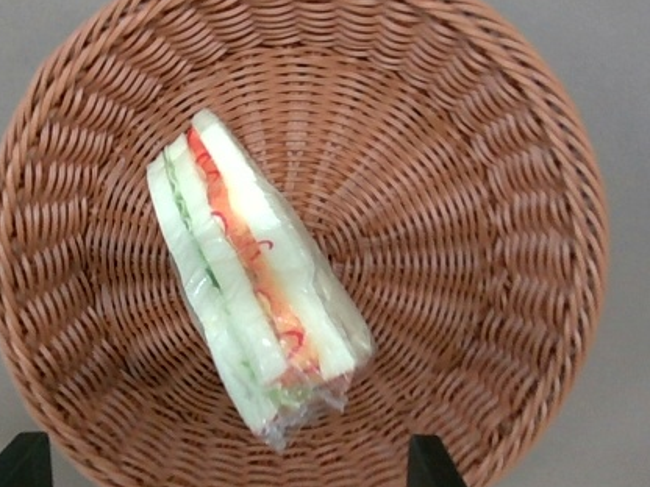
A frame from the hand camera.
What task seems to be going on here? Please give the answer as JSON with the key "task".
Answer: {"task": "picking up a sandwich from a basket or placing it there"}
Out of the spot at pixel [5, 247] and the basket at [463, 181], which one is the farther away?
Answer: basket at [463, 181]
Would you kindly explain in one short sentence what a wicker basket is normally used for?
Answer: It is normally used for holding or carrying things.
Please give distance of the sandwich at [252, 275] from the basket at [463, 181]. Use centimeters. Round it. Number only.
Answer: 14
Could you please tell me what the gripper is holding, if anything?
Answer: The gripper does not appear to be holding anything.
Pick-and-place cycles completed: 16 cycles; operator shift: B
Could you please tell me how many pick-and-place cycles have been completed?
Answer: 16 cycles
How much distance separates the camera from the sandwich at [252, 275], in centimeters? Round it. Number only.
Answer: 23
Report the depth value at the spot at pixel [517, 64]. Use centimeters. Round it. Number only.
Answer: 27
